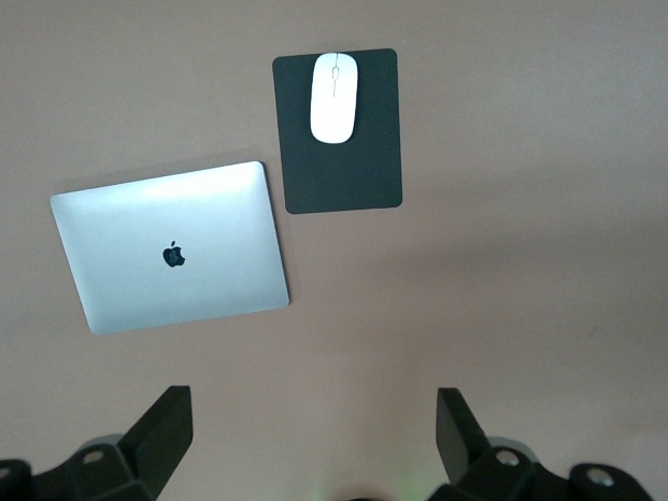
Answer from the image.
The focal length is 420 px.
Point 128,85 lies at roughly 22 inches from the camera.
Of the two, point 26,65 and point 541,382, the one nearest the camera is point 26,65.
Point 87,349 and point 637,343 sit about 33 inches from each other.
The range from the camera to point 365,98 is 22 inches.
